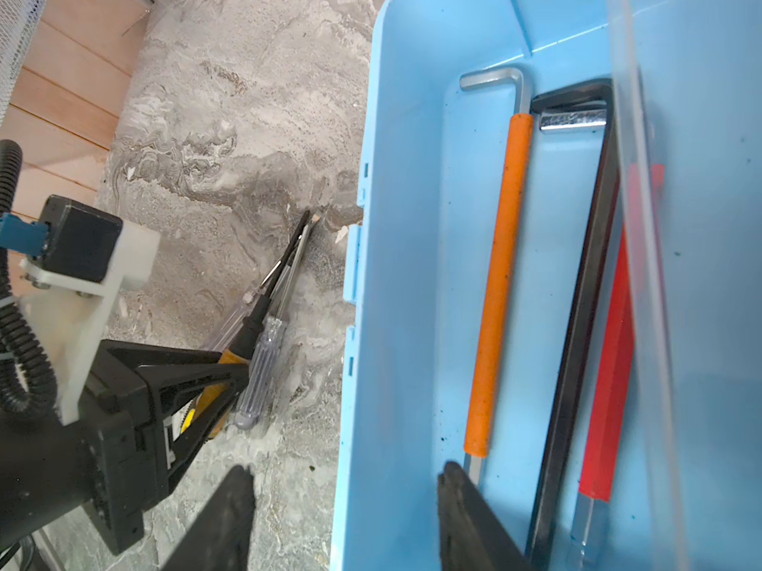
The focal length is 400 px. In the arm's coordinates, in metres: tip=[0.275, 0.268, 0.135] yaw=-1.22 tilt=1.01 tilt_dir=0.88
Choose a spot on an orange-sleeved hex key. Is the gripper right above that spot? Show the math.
Orange-sleeved hex key: at (498, 292)
Going straight down, the gripper lands at: (491, 453)
Offset right in the picture: about 0.014 m
Offset up in the picture: about 0.066 m
Picture right, in the arm's axes = (cos(yaw), sin(yaw)) = (cos(-1.22), sin(-1.22)) = (0.344, -0.939)
Picture up, in the arm's axes = (-sin(yaw), cos(yaw)) = (0.939, 0.344)
Move = offset right * picture right + offset up * picture up = 0.014 * (0.344, -0.939) + 0.066 * (0.939, 0.344) = (0.067, 0.010) m
New position = tip + move = (0.275, 0.268) + (0.067, 0.010) = (0.342, 0.278) m
Length of the move = sqrt(0.067^2 + 0.010^2) = 0.068 m
Lined up (within 0.02 m)? 0.068 >= 0.02, so no
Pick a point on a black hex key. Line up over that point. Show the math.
Black hex key: at (580, 342)
Going straight down, the gripper lands at: (491, 453)
Offset right in the picture: about 0.043 m
Offset up in the picture: about 0.042 m
Picture right, in the arm's axes = (cos(yaw), sin(yaw)) = (cos(-1.22), sin(-1.22)) = (0.344, -0.939)
Picture up, in the arm's axes = (-sin(yaw), cos(yaw)) = (0.939, 0.344)
Move = offset right * picture right + offset up * picture up = 0.043 * (0.344, -0.939) + 0.042 * (0.939, 0.344) = (0.054, -0.026) m
New position = tip + move = (0.275, 0.268) + (0.054, -0.026) = (0.329, 0.242) m
Length of the move = sqrt(0.054^2 + (-0.026)^2) = 0.060 m
Lined up already (within 0.02 m)? 0.060 >= 0.02, so no
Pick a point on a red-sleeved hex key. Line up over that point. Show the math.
Red-sleeved hex key: at (609, 372)
Going straight down, the gripper lands at: (491, 453)
Offset right in the picture: about 0.051 m
Offset up in the picture: about 0.030 m
Picture right, in the arm's axes = (cos(yaw), sin(yaw)) = (cos(-1.22), sin(-1.22)) = (0.344, -0.939)
Picture up, in the arm's axes = (-sin(yaw), cos(yaw)) = (0.939, 0.344)
Move = offset right * picture right + offset up * picture up = 0.051 * (0.344, -0.939) + 0.030 * (0.939, 0.344) = (0.046, -0.038) m
New position = tip + move = (0.275, 0.268) + (0.046, -0.038) = (0.321, 0.230) m
Length of the move = sqrt(0.046^2 + (-0.038)^2) = 0.060 m
Lined up already (within 0.02 m)? 0.060 >= 0.02, so no
